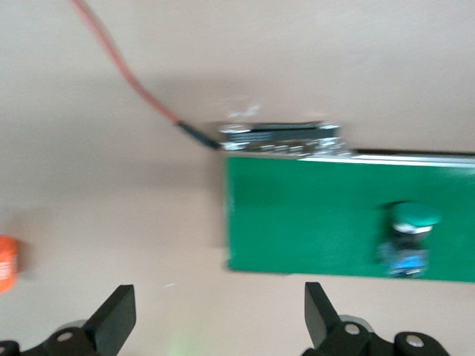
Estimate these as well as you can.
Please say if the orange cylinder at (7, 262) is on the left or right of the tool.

left

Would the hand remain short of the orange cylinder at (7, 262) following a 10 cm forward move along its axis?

yes

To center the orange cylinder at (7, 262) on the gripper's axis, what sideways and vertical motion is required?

left 33.7 cm / down 8.2 cm

